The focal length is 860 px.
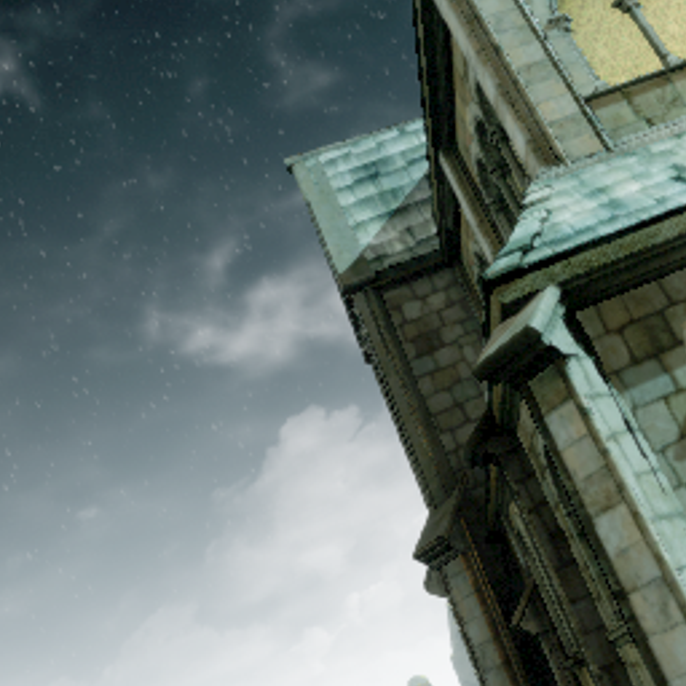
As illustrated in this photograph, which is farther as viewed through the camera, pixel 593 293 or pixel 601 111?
pixel 601 111

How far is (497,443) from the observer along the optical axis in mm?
10171

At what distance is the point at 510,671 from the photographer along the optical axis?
599 inches

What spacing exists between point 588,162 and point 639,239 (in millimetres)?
1955

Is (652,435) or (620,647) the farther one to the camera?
(620,647)

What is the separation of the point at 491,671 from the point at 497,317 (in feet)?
32.6

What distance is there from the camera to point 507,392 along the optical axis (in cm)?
914

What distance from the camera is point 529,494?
995 cm

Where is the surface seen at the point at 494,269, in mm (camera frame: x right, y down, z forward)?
(1320, -646, 7134)

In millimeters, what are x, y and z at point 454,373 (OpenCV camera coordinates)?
(2412, 557, 17764)

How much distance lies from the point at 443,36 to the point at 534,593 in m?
8.84

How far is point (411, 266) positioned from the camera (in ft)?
61.0

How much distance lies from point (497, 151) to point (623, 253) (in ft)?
18.9

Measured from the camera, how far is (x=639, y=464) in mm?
6527

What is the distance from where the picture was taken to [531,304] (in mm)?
7015

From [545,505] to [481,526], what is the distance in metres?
6.83

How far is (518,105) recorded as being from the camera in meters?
9.44

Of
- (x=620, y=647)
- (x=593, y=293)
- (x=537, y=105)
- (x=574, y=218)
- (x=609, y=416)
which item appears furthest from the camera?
(x=537, y=105)

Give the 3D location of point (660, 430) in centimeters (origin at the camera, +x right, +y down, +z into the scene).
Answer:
(261, 69, 679)

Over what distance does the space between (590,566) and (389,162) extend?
14376mm

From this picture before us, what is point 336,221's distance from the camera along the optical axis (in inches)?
804

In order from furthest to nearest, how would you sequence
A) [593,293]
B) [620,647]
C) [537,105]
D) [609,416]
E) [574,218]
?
[537,105] → [620,647] → [574,218] → [593,293] → [609,416]

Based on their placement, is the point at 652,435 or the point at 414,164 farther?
the point at 414,164
